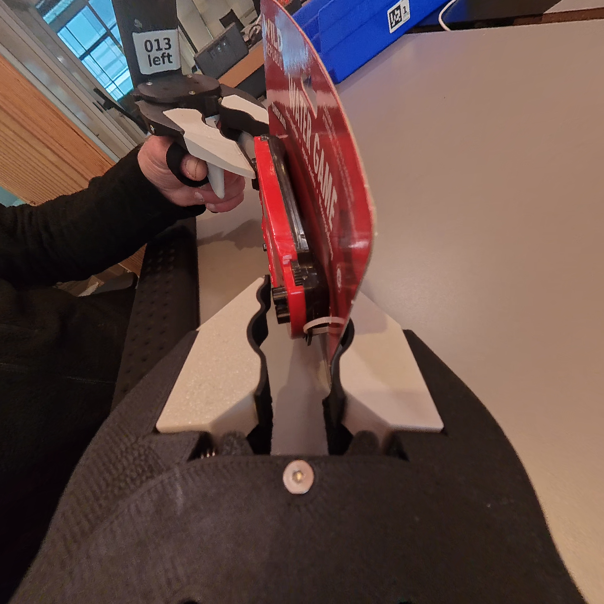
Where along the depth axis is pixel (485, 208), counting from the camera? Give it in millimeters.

194 millimeters

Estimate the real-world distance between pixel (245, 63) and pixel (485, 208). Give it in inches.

29.2 inches

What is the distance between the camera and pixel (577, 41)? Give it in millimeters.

246 millimeters

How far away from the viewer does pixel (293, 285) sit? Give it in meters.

0.118 meters

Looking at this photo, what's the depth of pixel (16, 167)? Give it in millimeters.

570 millimeters

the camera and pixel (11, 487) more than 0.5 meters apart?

No

